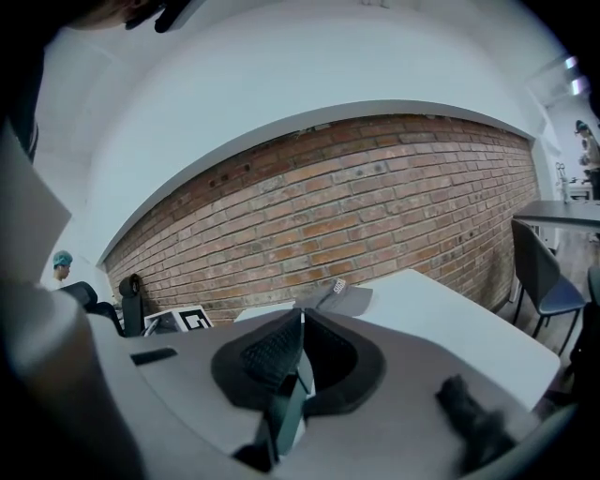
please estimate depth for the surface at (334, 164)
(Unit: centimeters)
Around 53.6 cm.
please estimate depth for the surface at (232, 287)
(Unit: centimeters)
Around 64.2 cm.
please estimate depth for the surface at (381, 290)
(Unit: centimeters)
Around 47.7 cm.
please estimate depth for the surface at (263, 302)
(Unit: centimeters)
Around 63.1 cm.
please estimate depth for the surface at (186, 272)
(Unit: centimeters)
Around 67.2 cm.
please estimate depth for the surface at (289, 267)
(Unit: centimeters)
Around 59.9 cm.
